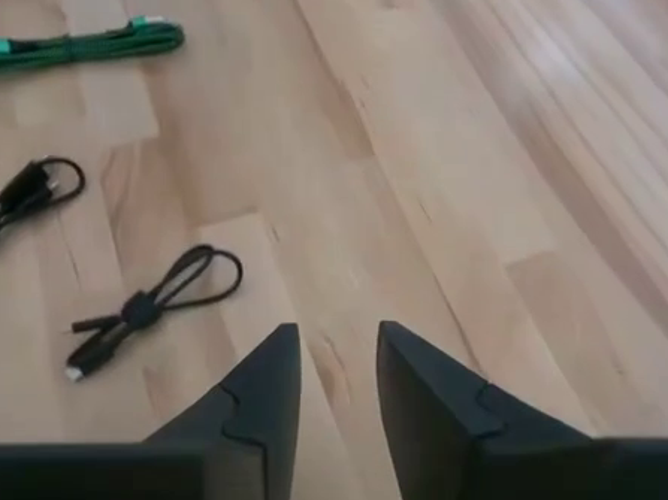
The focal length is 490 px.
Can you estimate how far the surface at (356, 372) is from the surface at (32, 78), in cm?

31.1 centimetres

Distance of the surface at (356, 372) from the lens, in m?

0.279 metres

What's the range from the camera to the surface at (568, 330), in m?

0.310 metres

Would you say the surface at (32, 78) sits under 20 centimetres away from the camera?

no

